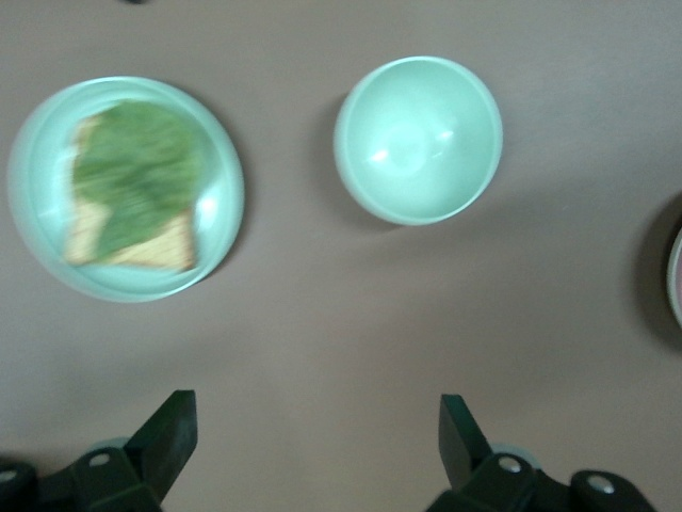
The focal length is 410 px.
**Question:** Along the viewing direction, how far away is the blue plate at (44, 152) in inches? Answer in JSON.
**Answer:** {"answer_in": 14.8}

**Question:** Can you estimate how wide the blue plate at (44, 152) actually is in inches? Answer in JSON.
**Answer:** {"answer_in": 8.9}

